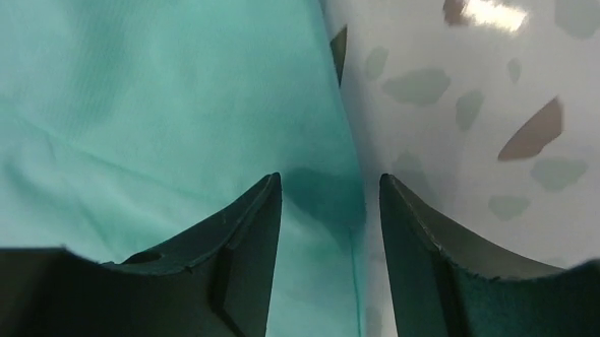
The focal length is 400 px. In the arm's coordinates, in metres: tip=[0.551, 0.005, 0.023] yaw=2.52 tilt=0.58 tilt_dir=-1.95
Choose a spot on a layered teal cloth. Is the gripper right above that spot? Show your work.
Layered teal cloth: pixel (168, 74)
Spot straight below the gripper: (332, 177)
Gap right in the image ≈ -0.065 m
Gap up in the image ≈ 0.039 m
Image right, in the arm's axes = (cos(yaw), sin(yaw)) = (cos(2.52), sin(2.52)) = (-0.813, 0.582)
Image up, in the arm's axes = (-sin(yaw), cos(yaw)) = (-0.582, -0.813)
Move = gap right × image right + gap up × image up = -0.065 × (-0.813, 0.582) + 0.039 × (-0.582, -0.813) = (0.030, -0.070) m
Goal = tip + move = (0.551, 0.005) + (0.030, -0.070) = (0.581, -0.065) m
Length of the move = √(0.030² + (-0.070)²) = 0.076 m
Lined up (within 0.02 m)? 0.076 ≥ 0.02, so no
